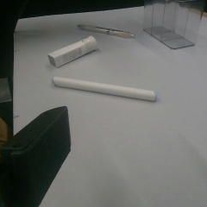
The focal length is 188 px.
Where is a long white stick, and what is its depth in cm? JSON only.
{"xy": [103, 89], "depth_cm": 24.9}
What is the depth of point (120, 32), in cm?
41.2
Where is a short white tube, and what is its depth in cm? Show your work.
Location: (72, 51)
Endpoints: (49, 61), (96, 42)
Size in the image = sqrt((96 - 49)**2 + (61 - 42)**2) = 51 px
Physical size ~ 9.0 cm
Depth = focal length * physical size / size in the image = 188 * 9.0 / 51 = 33.2 cm
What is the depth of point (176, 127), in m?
0.21
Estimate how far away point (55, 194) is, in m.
0.15
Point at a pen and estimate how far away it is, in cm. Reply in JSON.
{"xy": [105, 29], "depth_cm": 42.4}
